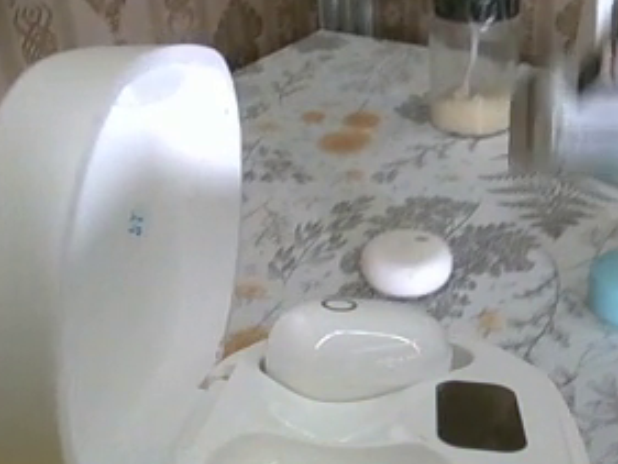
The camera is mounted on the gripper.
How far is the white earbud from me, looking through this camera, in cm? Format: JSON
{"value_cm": 9}
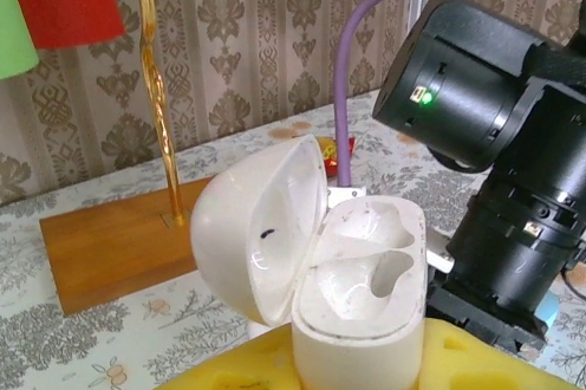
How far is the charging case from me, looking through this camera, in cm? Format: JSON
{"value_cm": 8}
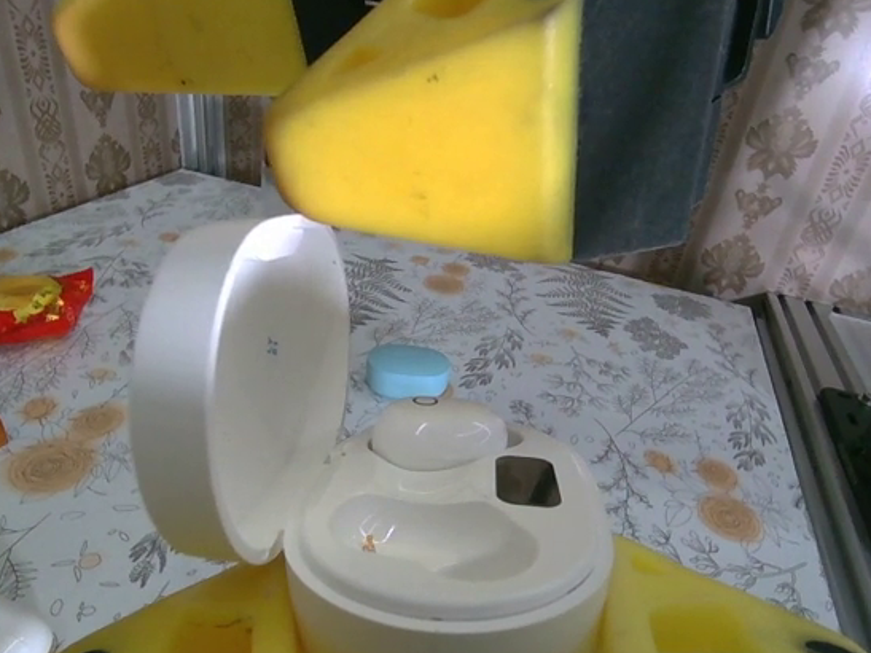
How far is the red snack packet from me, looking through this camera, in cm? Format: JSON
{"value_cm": 42}
